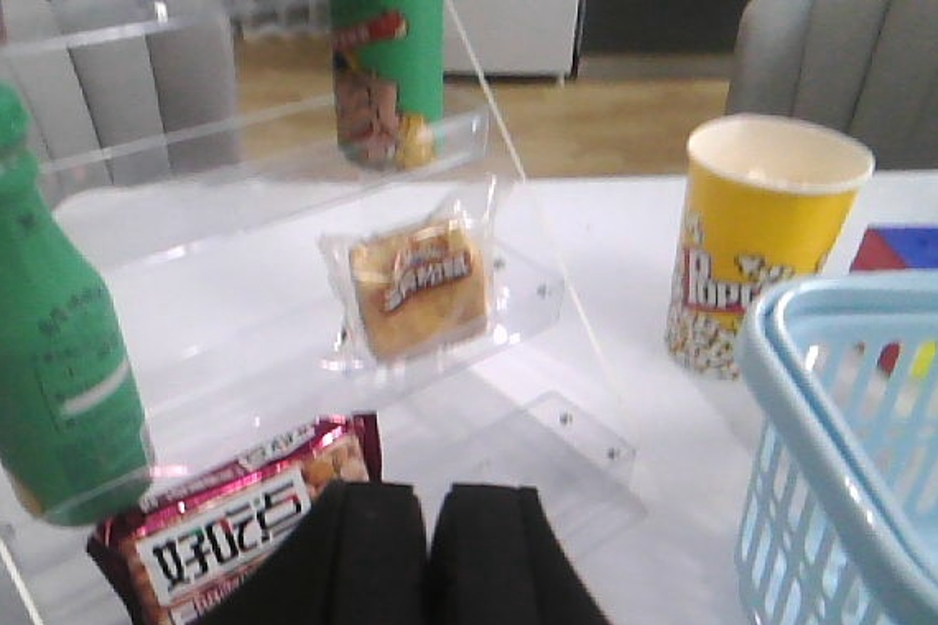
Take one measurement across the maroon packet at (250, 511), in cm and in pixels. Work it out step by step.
Actual size ≈ 14.0 cm
Opposite edges: (117, 592), (378, 435)
Size in pixels = √((378 − 117)² + (592 − 435)²) = 305 px
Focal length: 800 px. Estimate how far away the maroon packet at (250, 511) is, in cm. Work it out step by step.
Depth = focal length × actual size ÷ size in pixels = 800 × 14.0 ÷ 305 = 36.7 cm
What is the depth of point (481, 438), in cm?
58.7
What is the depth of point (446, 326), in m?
0.471
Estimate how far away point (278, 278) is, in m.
0.752
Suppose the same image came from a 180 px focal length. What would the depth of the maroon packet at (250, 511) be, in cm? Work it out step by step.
Depth = focal length × actual size ÷ size in pixels = 180 × 14.0 ÷ 305 = 8.3 cm
